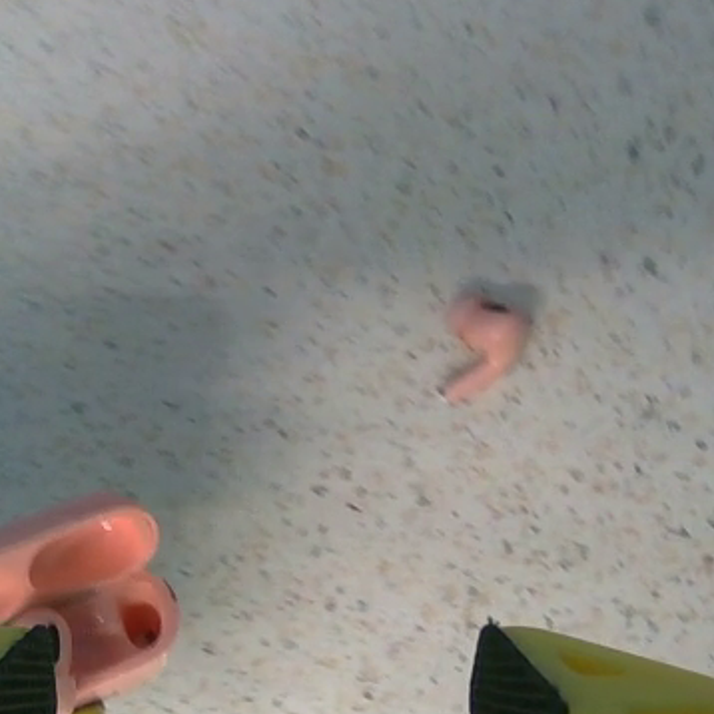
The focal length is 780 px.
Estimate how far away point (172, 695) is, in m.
0.256
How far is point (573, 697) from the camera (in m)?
0.070
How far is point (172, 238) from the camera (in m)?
0.271
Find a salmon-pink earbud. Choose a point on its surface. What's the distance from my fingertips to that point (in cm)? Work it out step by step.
Where the fingertips would meet: pixel (261, 667), depth: about 9.3 cm
Salmon-pink earbud: pixel (489, 328), depth: about 20.8 cm
Ahead = object depth - fingertip depth = 20.8 - 9.3 = 11.5 cm
Right of the fingertips: about 6.2 cm
Down from the fingertips: about -4.8 cm
Distance = sqrt(ahead^2 + right^2 + down^2) = sqrt(11.5^2 + 6.2^2 + (-4.8)^2) = 13.9 cm
